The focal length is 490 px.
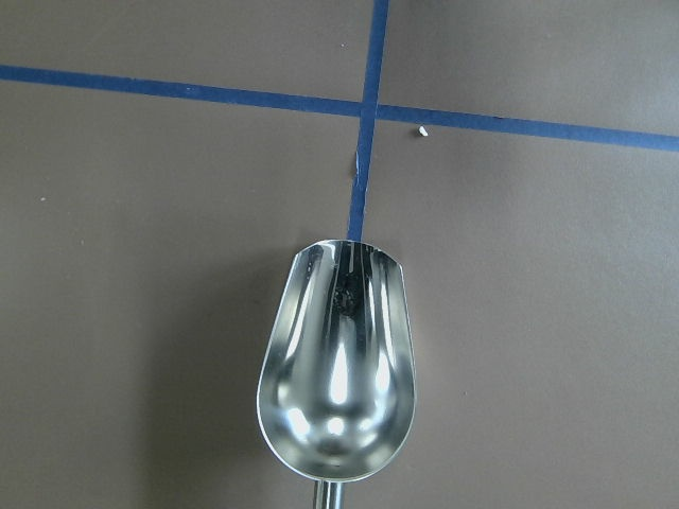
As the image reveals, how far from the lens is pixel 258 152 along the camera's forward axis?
13.09 inches

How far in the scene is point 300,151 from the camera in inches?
13.08

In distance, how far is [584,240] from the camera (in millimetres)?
333

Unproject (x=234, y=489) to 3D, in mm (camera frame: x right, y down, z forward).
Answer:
(-74, 165, 342)

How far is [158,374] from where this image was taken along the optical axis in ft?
1.112

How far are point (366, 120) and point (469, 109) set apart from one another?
70mm

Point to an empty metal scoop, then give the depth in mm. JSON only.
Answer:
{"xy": [336, 365], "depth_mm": 310}

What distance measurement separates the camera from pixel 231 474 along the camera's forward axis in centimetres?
34.1

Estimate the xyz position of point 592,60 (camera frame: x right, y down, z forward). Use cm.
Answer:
(16.9, -12.9, 32.9)

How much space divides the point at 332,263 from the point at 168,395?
0.147m

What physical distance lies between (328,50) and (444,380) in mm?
238

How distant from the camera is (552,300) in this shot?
336mm

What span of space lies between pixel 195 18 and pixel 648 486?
1.472ft

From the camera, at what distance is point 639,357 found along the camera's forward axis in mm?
337

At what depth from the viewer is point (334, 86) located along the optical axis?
1.084ft
